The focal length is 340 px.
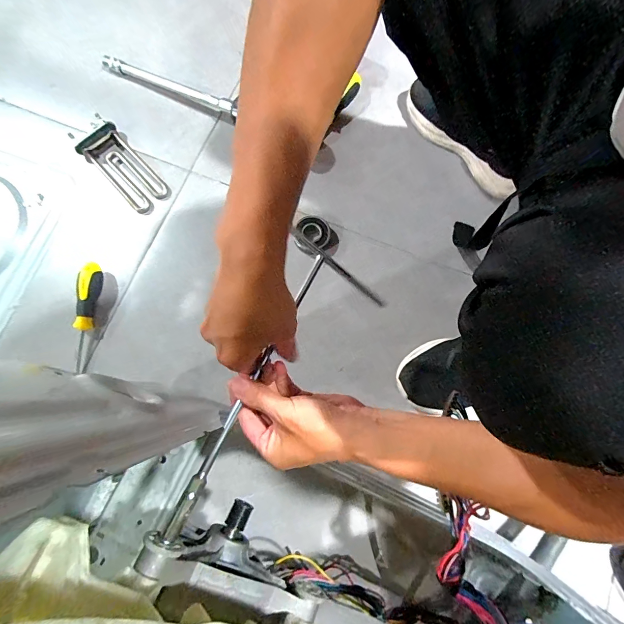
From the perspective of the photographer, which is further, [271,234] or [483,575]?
[483,575]

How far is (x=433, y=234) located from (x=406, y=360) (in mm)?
212

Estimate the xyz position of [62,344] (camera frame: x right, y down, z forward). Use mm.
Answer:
(-378, 50, 516)

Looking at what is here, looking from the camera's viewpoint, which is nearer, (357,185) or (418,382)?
(418,382)

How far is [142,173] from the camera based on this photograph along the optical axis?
580 mm

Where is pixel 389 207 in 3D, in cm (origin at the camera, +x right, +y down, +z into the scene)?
(12.9, -17.5, 56.7)

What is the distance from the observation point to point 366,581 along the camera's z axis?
1.464 feet

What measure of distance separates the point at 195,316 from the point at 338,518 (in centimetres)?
35.7

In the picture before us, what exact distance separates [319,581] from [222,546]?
0.130 metres

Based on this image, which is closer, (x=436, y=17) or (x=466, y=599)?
(x=436, y=17)

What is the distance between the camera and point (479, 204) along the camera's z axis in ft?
1.819

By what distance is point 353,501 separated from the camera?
0.473m

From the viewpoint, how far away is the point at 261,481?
0.477m

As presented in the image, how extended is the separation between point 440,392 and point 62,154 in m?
0.696

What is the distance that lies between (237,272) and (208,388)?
316 mm

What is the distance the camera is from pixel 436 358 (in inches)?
18.29

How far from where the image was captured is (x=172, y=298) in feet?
1.729

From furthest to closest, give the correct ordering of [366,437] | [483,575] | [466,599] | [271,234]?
1. [483,575]
2. [466,599]
3. [366,437]
4. [271,234]

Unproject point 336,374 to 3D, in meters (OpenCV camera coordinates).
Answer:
(0.037, 0.092, 0.502)

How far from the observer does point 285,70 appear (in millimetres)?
168

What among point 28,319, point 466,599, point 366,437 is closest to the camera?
point 366,437

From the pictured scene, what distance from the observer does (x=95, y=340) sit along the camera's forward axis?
0.514 meters

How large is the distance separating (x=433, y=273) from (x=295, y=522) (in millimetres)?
413
